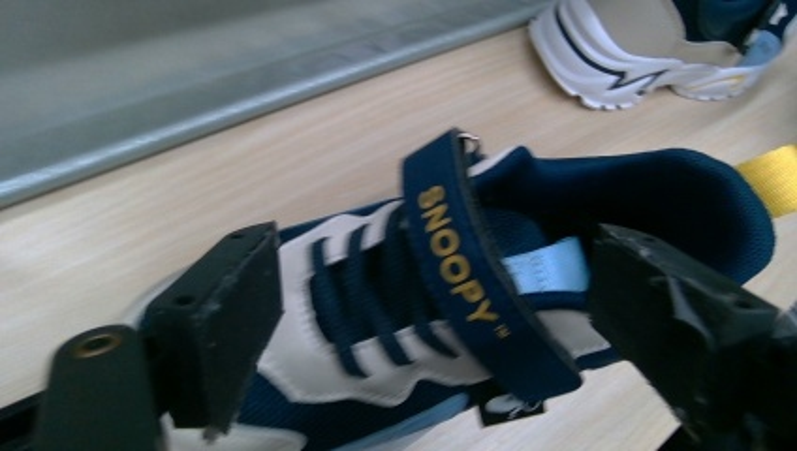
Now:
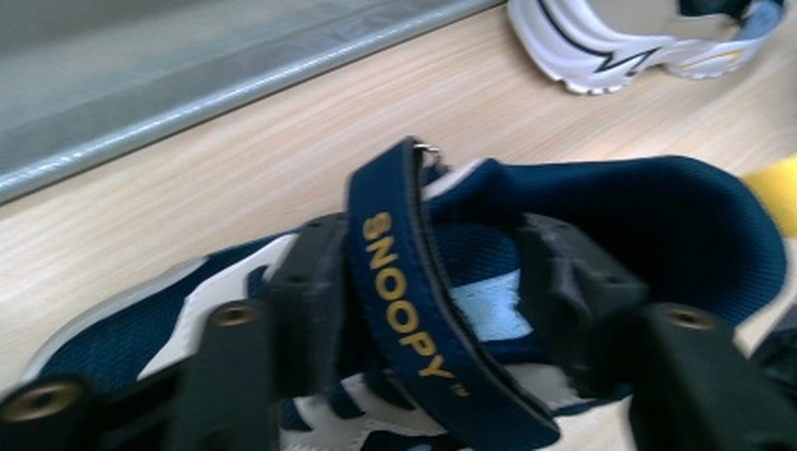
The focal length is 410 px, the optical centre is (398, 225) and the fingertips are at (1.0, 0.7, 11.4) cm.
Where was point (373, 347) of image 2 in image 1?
[422, 297]
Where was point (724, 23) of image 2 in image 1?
[728, 49]
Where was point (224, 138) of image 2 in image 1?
[274, 132]
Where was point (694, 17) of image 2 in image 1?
[699, 43]
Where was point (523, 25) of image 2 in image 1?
[543, 45]
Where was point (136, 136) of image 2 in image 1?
[183, 132]
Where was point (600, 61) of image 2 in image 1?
[613, 79]
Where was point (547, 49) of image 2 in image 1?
[565, 67]
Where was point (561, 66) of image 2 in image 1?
[577, 83]
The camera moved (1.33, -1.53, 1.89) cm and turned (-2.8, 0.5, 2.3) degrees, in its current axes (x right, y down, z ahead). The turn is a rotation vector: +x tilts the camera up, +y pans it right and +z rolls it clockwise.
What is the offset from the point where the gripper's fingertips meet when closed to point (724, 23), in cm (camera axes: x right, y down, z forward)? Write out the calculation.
In image 1: (728, 49)
Lens distortion: small
Without the rotation = (728, 49) rotated by (2.8, -0.5, -2.3) degrees = (722, 13)
Disparity in y = 13 - 23 = -10 px
Pixels from centre = 13 - 225 = -212 px
Depth = (focal length · move down - pixels from centre · move ahead) / disparity = (410 · (-1.53) - (-212) · 1.89) / (-10) = (-627.3 - (-400.68)) / (-10) = -226.62 / (-10) = 22.7 cm
Right of the camera ≈ 18.3 cm
Down from the camera ≈ -11.3 cm
Offset = (right, down, depth) - fingertips = (18.3, -11.3, 22.7) - (1.0, 0.7, 11.4) = (17.3, -12.0, 11.3) cm
Is that point where the fingertips would close? no
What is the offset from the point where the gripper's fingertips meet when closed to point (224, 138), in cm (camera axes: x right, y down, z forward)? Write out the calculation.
In image 1: (274, 132)
Lens distortion: small
Without the rotation = (274, 132) rotated by (2.8, -0.5, -2.3) degrees = (264, 116)
Disparity in x = 264 - 224 = 40 px
Pixels from centre = 264 - 398 = -134 px
Depth = (focal length · move right - pixels from centre · move ahead) / disparity = (410 · 1.33 - (-134) · 1.89) / 40 = (545.3 - (-253.26)) / 40 = 798.56 / 40 = 20.0 cm
Right of the camera = (x - centre x) · depth / focal length = (224 - 398) · 20.0 / 410 = -8.5 cm
Down from the camera = (y - centre y) · depth / focal length = (138 - 225) · 20.0 / 410 = -4.2 cm
Offset = (right, down, depth) - fingertips = (-8.5, -4.2, 20.0) - (1.0, 0.7, 11.4) = (-9.5, -4.9, 8.6) cm
Is that point where the fingertips would close? no
